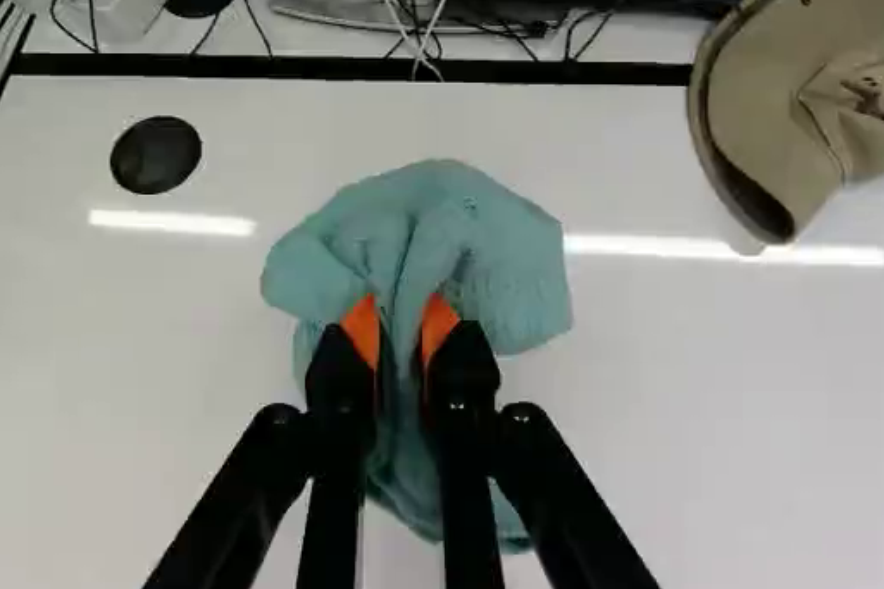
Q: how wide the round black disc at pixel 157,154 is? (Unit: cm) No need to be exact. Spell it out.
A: nine centimetres
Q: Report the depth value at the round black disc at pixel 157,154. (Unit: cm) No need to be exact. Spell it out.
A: forty centimetres
